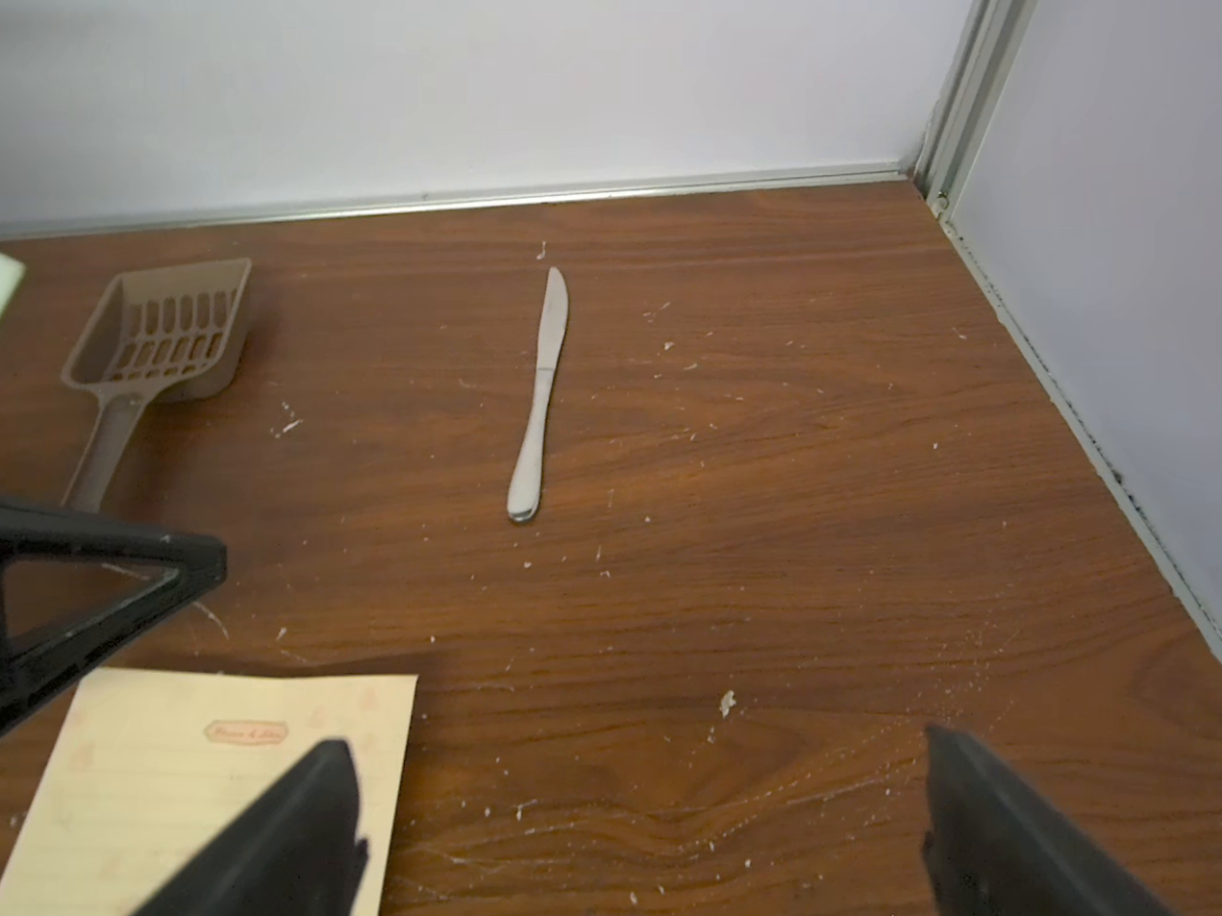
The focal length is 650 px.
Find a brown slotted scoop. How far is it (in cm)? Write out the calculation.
Pixel: (163, 334)
Edges: (79, 339), (187, 399)
Size in the image = sqrt((187 - 79)**2 + (399 - 339)**2) = 124 px
Physical size ~ 8.3 cm
Depth = focal length * physical size / size in the image = 650 * 8.3 / 124 = 43.5 cm
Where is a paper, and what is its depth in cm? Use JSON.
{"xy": [170, 750], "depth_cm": 28.3}
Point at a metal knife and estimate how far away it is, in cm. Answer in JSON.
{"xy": [523, 493], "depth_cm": 37.2}
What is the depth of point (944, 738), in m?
0.088
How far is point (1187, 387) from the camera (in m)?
0.382
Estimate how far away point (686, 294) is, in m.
0.507
